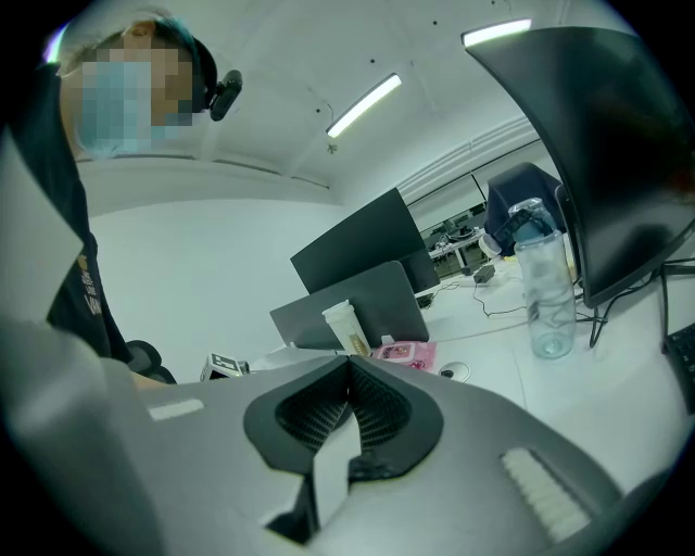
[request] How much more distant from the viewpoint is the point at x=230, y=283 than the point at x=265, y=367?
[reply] 32.9 inches
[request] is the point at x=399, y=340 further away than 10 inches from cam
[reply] yes
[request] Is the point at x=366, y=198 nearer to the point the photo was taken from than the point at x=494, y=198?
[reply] no
